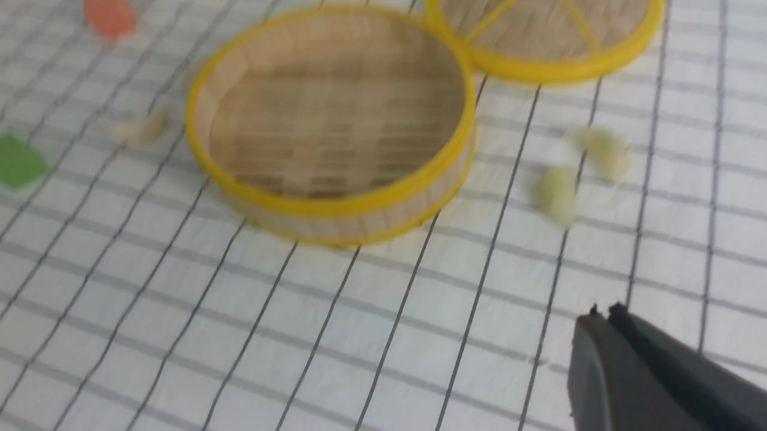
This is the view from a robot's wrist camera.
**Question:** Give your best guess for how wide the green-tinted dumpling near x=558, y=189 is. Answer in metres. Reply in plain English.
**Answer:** Probably around 0.034 m.

